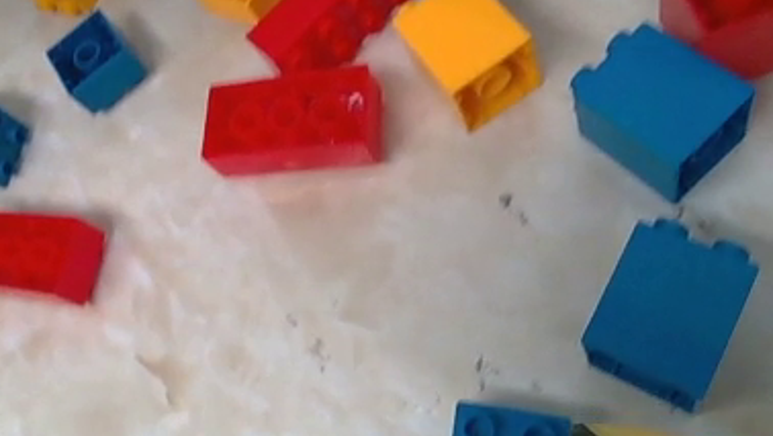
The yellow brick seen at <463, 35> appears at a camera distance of 11in.
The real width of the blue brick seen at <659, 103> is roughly 2in.
